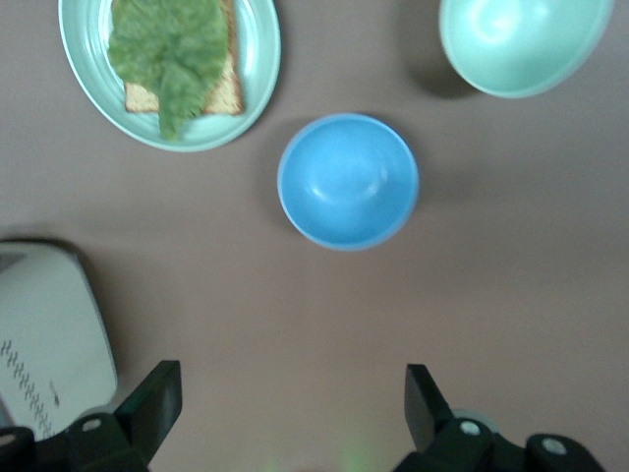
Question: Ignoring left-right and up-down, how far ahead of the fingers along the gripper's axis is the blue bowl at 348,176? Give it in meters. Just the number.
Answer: 0.262

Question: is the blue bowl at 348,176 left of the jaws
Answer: No.

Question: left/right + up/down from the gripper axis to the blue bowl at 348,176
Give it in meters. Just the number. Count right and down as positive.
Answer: 0.043, -0.109

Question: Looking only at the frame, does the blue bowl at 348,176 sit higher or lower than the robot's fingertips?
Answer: Higher.

